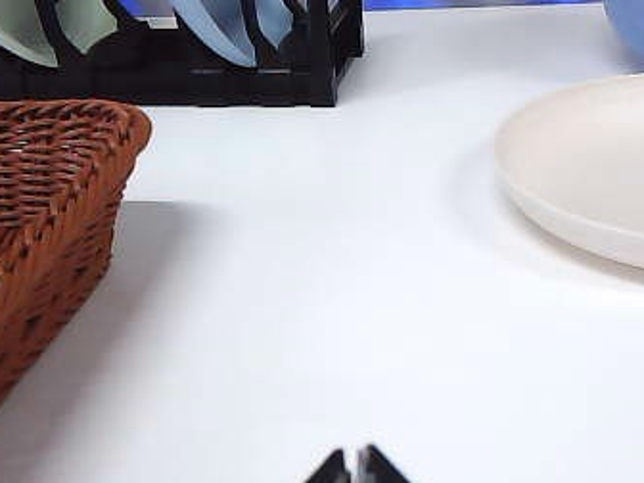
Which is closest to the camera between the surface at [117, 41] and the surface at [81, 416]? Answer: surface at [81, 416]
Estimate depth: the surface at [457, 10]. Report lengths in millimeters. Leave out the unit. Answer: 760
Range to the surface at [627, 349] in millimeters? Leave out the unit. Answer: 322
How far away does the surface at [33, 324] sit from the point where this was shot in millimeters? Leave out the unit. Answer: 333
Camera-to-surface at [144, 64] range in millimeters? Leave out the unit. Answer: 633
